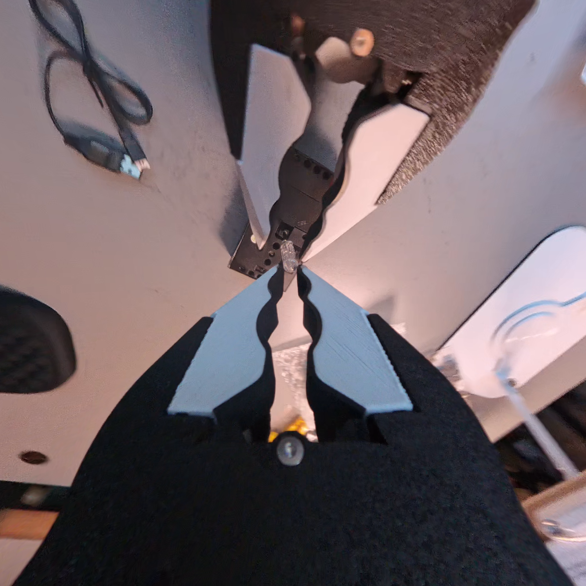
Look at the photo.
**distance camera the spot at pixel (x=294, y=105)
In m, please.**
Roughly 0.10 m.

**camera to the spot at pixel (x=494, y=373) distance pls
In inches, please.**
About 13 in from the camera.

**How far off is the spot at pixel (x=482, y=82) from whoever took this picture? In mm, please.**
Around 85 mm.

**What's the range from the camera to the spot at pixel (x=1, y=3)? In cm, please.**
It's roughly 14 cm from the lens.

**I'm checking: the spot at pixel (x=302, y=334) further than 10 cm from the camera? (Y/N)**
Y

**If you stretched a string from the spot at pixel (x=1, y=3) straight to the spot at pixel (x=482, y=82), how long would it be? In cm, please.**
roughly 26 cm

